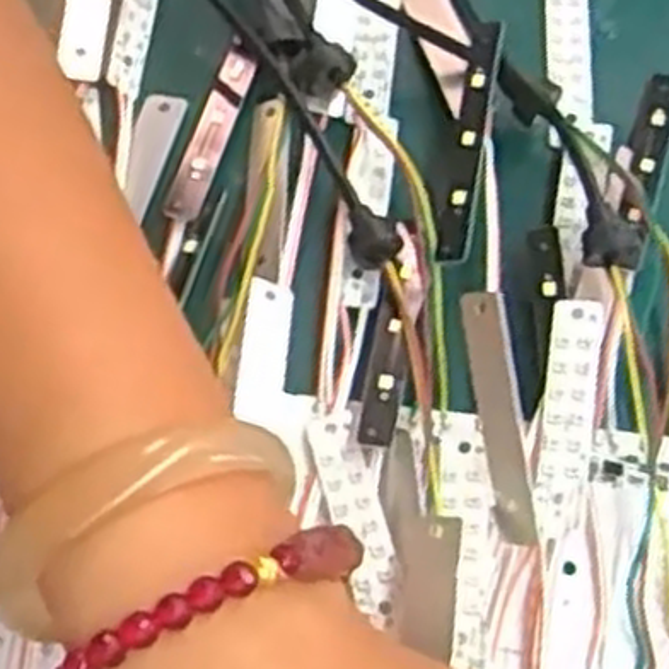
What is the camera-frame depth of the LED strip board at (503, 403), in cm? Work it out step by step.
Edges: (479, 292), (519, 545)
Real size across the line of sight ~ 6.0 cm
Size in the image = sqrt((519 - 479)**2 + (545 - 292)**2) = 256 px
Focal length ~ 1250 px
Distance from the camera = focal length * real size / size in the image = 1250 * 6.0 / 256 = 29.3 cm
